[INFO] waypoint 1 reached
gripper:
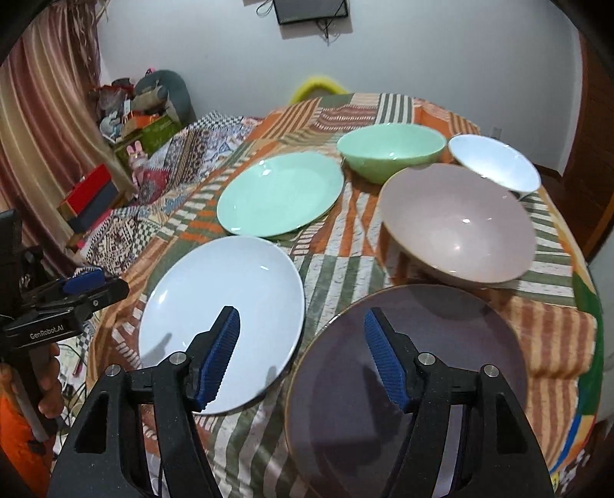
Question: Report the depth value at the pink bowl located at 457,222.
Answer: Roughly 0.208 m.

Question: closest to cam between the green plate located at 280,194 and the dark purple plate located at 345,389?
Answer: The dark purple plate.

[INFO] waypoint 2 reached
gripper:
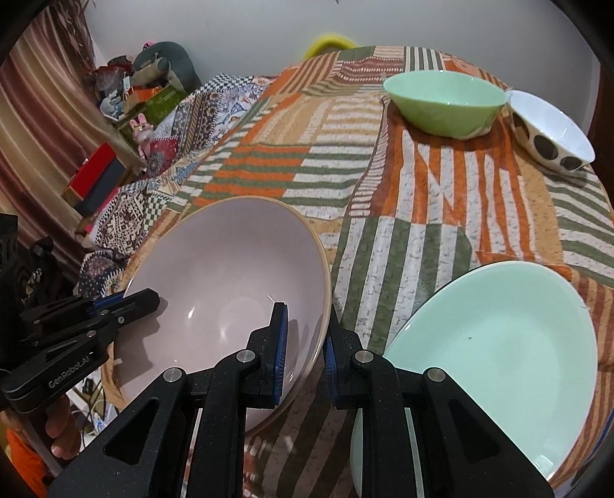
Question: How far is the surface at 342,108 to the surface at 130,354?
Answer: Roughly 0.363 m.

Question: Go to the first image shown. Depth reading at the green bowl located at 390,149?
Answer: Roughly 0.306 m.

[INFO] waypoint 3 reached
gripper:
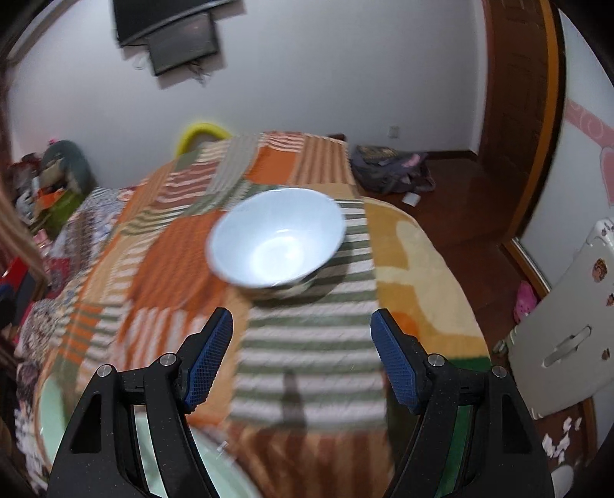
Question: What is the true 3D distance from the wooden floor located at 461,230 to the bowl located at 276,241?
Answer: Roughly 1.192 m.

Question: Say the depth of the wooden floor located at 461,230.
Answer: Roughly 1.068 m.

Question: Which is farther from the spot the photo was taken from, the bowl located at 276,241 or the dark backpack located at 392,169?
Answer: The dark backpack.

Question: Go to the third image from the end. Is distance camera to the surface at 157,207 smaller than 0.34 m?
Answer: No.

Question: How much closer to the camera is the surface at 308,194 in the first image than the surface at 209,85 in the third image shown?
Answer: 0.702 m.

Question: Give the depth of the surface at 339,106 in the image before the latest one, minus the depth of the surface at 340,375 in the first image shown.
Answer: 0.134 m.

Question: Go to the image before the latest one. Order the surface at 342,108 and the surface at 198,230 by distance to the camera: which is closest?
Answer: The surface at 198,230.

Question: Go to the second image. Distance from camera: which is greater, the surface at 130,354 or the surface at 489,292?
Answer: The surface at 130,354.

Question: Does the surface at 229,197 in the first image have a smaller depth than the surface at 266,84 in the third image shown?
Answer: Yes.

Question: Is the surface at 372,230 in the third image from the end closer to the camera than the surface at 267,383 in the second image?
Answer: No.

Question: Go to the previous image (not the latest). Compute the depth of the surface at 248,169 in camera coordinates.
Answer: Roughly 0.271 m.

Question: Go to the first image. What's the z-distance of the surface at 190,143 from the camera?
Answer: Roughly 0.804 m.

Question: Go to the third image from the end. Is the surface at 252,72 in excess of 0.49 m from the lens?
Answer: Yes.

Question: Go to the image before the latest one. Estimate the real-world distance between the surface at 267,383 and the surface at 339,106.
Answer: Roughly 0.340 m.

